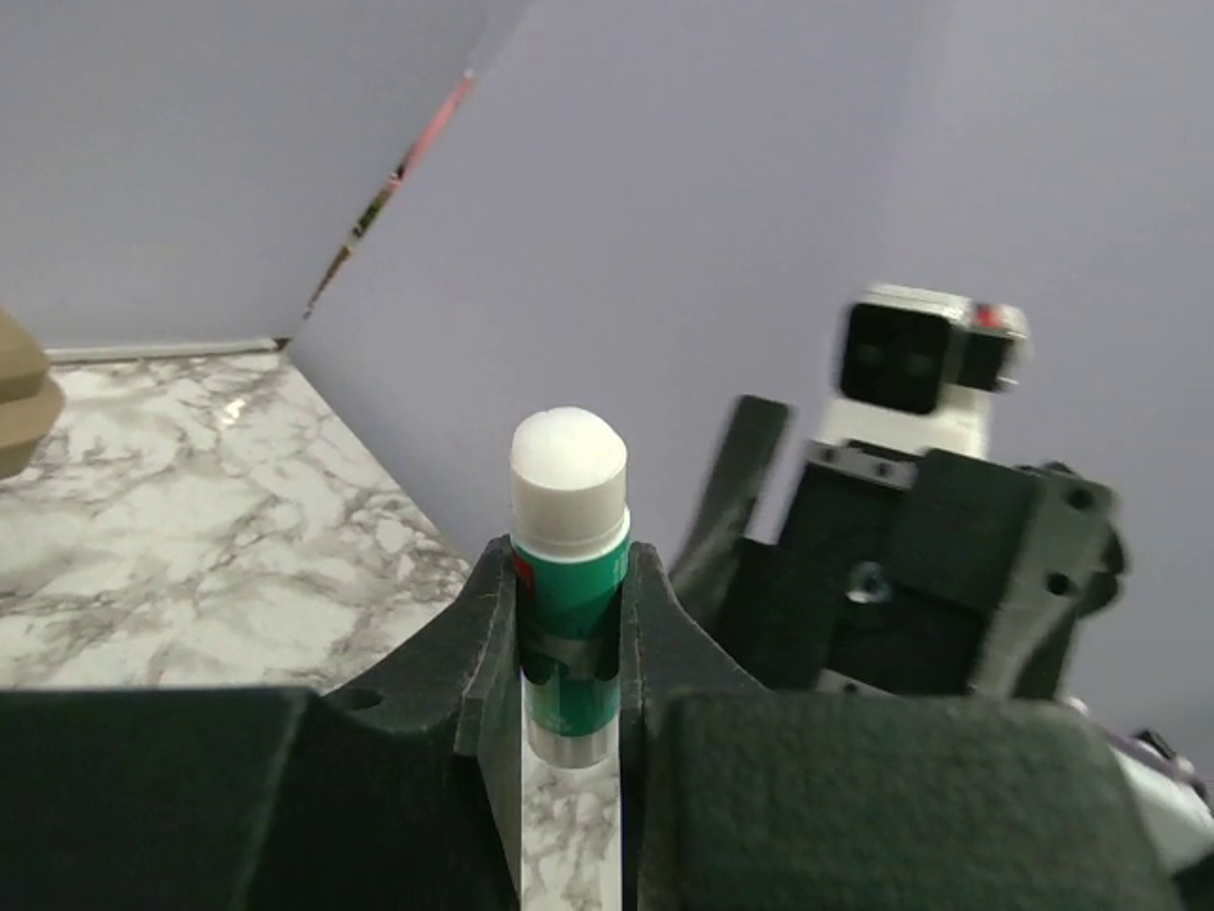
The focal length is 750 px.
> Looking at the picture, what's the actual width of the white cap at pixel (566, 454) in millimetres? A rough figure will do. Use a full sentence.
A gripper closing on the white cap at pixel (566, 454) needs an opening of about 17 mm.
> Can you estimate how far the green glue stick at pixel (571, 530) is from the white cap at pixel (566, 454) in millimetres? A rough figure will do. Use a full sentence.
The real-world distance between the white cap at pixel (566, 454) and the green glue stick at pixel (571, 530) is approximately 12 mm.
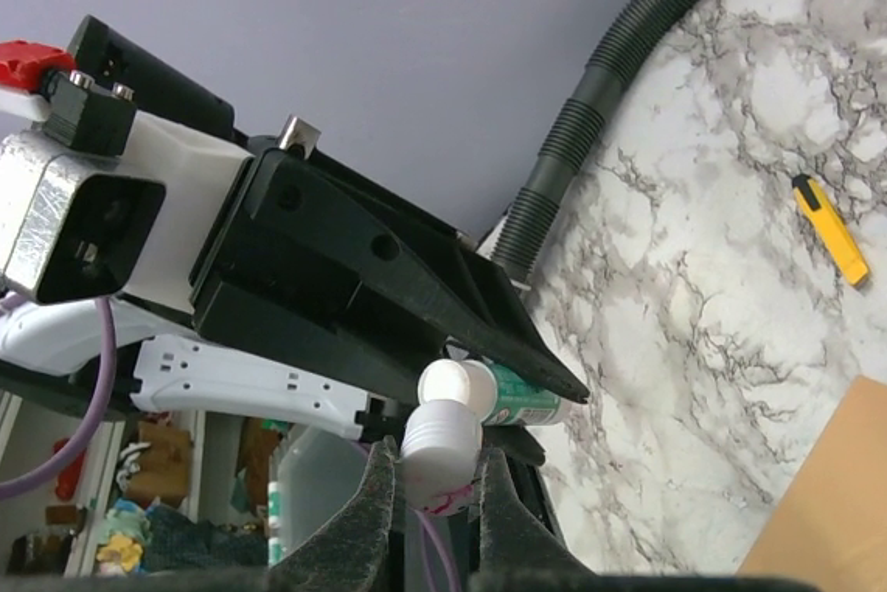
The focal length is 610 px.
> Can you estimate how far the white cap at pixel (440, 446) is from the small yellow cutter at pixel (810, 198) in millimetres? A rough figure will do. Use a full sentence.
The real-world distance between the small yellow cutter at pixel (810, 198) and the white cap at pixel (440, 446) is approximately 403 mm.
